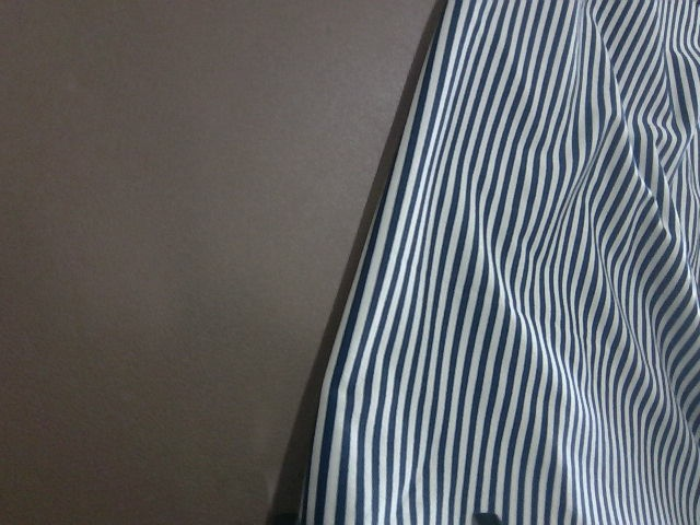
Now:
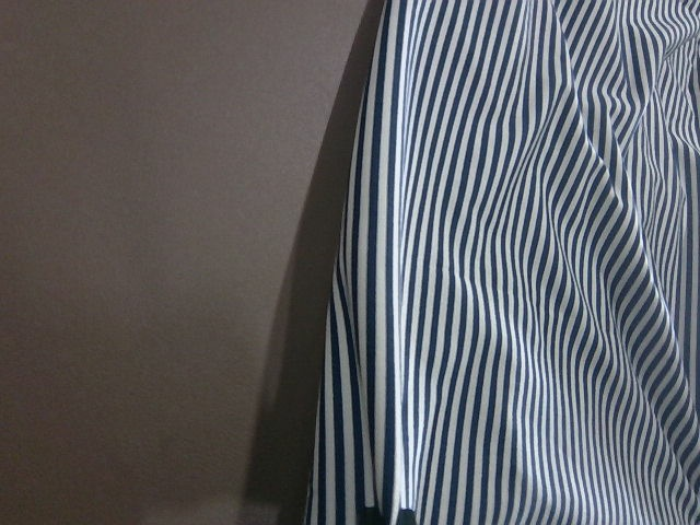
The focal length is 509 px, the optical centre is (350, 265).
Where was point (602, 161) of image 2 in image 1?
[650, 191]
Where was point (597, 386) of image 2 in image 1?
[643, 422]
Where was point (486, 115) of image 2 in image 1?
[536, 145]
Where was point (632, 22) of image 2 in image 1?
[676, 50]
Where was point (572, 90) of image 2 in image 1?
[622, 119]
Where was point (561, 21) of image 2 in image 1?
[608, 51]
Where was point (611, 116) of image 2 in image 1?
[658, 146]
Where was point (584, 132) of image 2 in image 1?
[633, 162]
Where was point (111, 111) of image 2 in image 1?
[174, 149]
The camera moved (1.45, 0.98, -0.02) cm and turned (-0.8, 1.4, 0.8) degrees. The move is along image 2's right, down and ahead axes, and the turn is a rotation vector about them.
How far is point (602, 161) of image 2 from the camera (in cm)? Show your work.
Match in image 1: (650, 191)
Lens distortion: small
Corrected for the turn = (650, 191) rotated by (0.8, -1.4, -0.8) degrees = (633, 181)
Parallax in x = 633 - 602 = 31 px
Pixels from centre = 633 - 350 = 283 px
Depth = (focal length * move right - pixels from centre * move ahead) / parallax = (509 * 1.45 - 283 * (-0.02)) / 31 = (738.05 - (-5.66)) / 31 = 743.71 / 31 = 24.0 cm
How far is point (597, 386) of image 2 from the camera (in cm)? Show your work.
Match in image 1: (643, 422)
Lens distortion: small
Corrected for the turn = (643, 422) rotated by (0.8, -1.4, -0.8) degrees = (628, 408)
Parallax in x = 628 - 597 = 31 px
Pixels from centre = 628 - 350 = 278 px
Depth = (focal length * move right - pixels from centre * move ahead) / parallax = (509 * 1.45 - 278 * (-0.02)) / 31 = (738.05 - (-5.56)) / 31 = 743.61 / 31 = 24.0 cm
